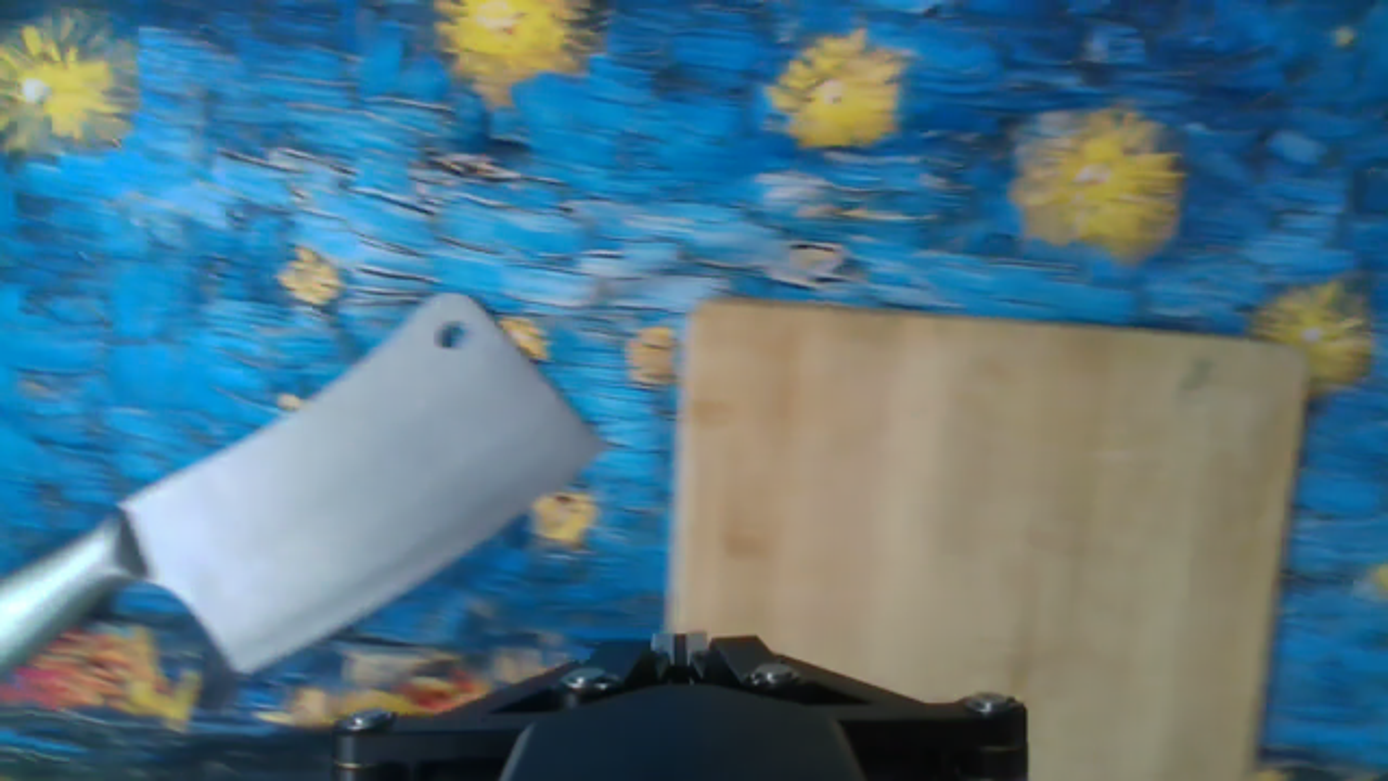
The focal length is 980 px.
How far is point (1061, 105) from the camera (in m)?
0.370
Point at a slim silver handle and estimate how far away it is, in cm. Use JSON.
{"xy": [59, 586], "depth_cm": 38.4}
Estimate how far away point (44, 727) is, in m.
0.402
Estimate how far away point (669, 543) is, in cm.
39.4
